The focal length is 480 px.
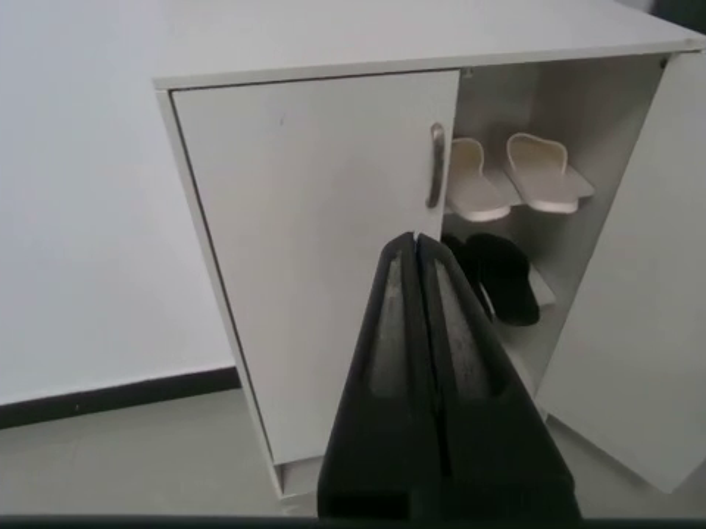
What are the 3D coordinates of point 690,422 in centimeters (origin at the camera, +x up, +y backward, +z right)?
(-24.4, -70.5, 51.9)

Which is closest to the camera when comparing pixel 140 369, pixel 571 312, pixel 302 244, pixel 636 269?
pixel 302 244

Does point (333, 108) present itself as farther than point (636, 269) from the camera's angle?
No

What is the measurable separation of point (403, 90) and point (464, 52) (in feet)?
0.228

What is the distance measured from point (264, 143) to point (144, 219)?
478 mm

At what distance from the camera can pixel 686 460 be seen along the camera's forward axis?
0.744m

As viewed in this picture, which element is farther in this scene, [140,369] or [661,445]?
[140,369]

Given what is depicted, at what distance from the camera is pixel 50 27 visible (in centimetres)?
65.9

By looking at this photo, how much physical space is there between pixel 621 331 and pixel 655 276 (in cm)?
12.1

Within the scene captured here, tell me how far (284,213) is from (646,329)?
568 mm

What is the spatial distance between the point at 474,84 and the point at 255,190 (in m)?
0.491

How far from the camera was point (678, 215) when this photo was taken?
0.595 meters

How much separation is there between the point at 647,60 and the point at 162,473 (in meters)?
1.154

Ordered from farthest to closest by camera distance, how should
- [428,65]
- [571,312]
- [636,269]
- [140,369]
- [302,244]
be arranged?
[140,369] > [571,312] > [636,269] > [302,244] > [428,65]

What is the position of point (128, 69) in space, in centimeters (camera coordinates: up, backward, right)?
(28.2, -70.6, -32.5)

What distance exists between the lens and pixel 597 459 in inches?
41.46

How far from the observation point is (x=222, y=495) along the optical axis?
101.5 centimetres

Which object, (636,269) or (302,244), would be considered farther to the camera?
(636,269)

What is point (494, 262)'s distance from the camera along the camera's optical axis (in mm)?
909

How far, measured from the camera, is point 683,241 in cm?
60.4

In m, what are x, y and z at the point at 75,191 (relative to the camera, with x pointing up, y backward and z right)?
(0.120, -0.807, -0.458)

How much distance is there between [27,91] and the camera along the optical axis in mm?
703

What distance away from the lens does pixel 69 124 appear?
0.739 m
